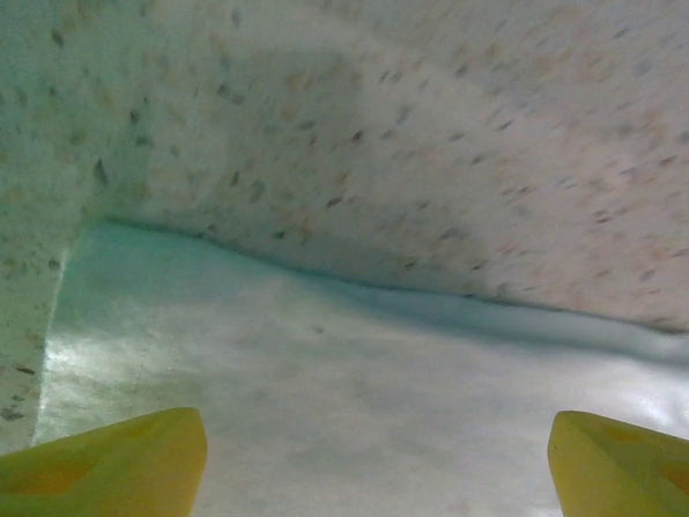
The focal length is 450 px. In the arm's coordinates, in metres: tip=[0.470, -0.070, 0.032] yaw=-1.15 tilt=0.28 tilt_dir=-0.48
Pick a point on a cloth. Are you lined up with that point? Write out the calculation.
Cloth: pixel (347, 396)
Spot straight below the gripper: (360, 387)
Gap right in the picture ≈ -0.003 m
Gap up in the picture ≈ -0.002 m
Picture right, in the arm's axes = (cos(yaw), sin(yaw)) = (cos(-1.15), sin(-1.15)) = (0.408, -0.913)
Picture up, in the arm's axes = (-sin(yaw), cos(yaw)) = (0.913, 0.408)
Move = gap right × picture right + gap up × picture up = -0.003 × (0.408, -0.913) + (-0.002) × (0.913, 0.408) = (-0.003, 0.002) m
Goal = tip + move = (0.470, -0.070) + (-0.003, 0.002) = (0.467, -0.068) m
Length of the move = √((-0.003)² + 0.002²) = 0.004 m
Lined up (within 0.02 m)? 0.004 < 0.02, so yes
